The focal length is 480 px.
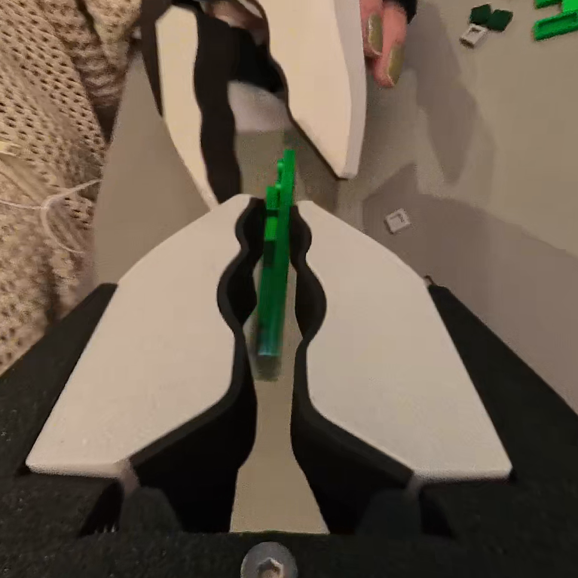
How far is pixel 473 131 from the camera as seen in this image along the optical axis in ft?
0.644

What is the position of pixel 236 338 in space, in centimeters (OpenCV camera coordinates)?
(-0.9, 0.8, 8.4)

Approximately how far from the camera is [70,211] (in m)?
0.320

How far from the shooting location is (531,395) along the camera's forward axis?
7.6 cm

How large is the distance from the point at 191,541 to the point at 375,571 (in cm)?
2.0

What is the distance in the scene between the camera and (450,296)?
0.094m

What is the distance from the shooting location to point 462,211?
19.1 cm

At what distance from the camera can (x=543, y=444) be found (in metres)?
0.070

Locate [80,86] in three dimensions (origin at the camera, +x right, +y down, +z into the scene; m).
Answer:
(-0.166, -0.164, 0.364)

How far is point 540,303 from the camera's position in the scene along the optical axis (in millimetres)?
170

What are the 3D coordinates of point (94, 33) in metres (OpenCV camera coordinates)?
(-0.158, -0.211, 0.368)

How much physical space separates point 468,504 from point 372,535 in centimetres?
1.3

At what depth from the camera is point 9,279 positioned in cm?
26.5

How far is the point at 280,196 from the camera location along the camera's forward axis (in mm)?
139
